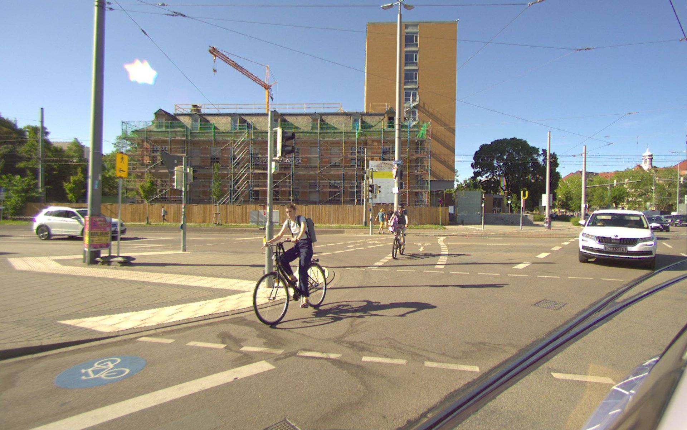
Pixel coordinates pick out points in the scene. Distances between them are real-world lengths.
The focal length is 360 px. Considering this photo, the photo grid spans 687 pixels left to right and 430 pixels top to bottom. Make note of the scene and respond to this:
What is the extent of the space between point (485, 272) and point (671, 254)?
30.7 feet

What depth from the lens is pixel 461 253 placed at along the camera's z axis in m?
12.9

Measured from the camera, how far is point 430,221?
39.8 metres

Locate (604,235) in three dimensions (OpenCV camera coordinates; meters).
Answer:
(7.77, 0.70, 10.41)

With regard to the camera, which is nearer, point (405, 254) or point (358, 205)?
point (405, 254)

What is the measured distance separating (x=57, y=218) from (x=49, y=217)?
0.51m

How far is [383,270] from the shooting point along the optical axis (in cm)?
952

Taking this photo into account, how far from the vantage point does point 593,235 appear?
10.9 m

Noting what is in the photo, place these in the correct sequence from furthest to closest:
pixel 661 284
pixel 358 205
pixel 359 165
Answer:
pixel 359 165 > pixel 358 205 > pixel 661 284

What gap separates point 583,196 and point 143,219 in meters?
62.7

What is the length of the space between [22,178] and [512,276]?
55728mm

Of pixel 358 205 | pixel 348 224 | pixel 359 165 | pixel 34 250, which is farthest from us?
pixel 359 165

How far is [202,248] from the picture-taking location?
14.7 meters

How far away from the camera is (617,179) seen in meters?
47.2

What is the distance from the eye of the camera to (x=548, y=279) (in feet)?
26.9

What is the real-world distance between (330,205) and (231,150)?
16192 millimetres

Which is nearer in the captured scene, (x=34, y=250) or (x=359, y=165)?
(x=34, y=250)

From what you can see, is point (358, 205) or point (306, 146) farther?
point (306, 146)

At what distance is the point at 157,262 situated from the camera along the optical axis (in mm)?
10068

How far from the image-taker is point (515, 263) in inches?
412

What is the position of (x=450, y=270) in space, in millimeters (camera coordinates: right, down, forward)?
(2958, 1521, 9394)

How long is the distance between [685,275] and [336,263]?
29.7 feet

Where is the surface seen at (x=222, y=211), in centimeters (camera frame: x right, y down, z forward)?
(-1289, 5, 3926)
